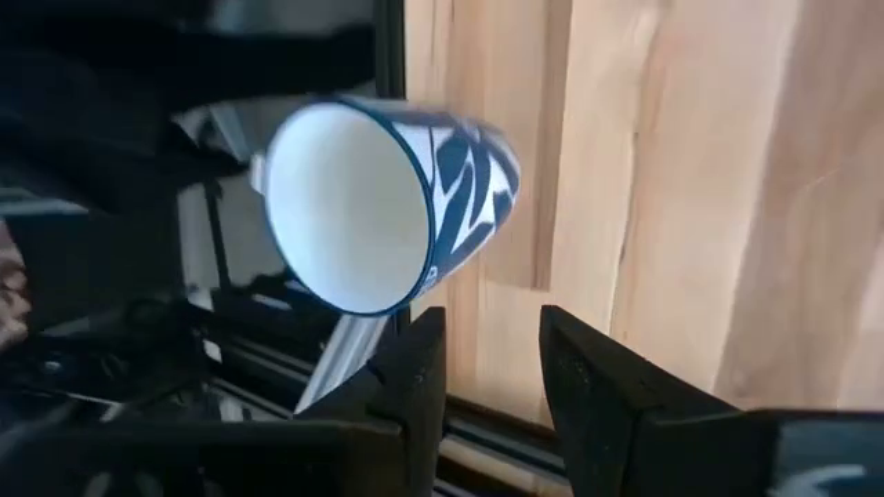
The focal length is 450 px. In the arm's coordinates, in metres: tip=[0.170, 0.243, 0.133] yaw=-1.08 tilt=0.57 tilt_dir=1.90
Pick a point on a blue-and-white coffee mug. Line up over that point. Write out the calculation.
Blue-and-white coffee mug: pixel (384, 177)
Spot straight below the gripper: (621, 223)
Gap right in the picture ≈ -0.057 m
Gap up in the picture ≈ 0.028 m
Picture right, in the arm's axes = (cos(yaw), sin(yaw)) = (cos(-1.08), sin(-1.08)) = (0.471, -0.882)
Picture up, in the arm's axes = (-sin(yaw), cos(yaw)) = (0.882, 0.471)
Move = gap right × picture right + gap up × picture up = -0.057 × (0.471, -0.882) + 0.028 × (0.882, 0.471) = (-0.002, 0.063) m
New position = tip + move = (0.170, 0.243) + (-0.002, 0.063) = (0.168, 0.306) m
Distance to move = √((-0.002)² + 0.063²) = 0.063 m
Already lined up (within 0.02 m)? 0.063 ≥ 0.02, so no
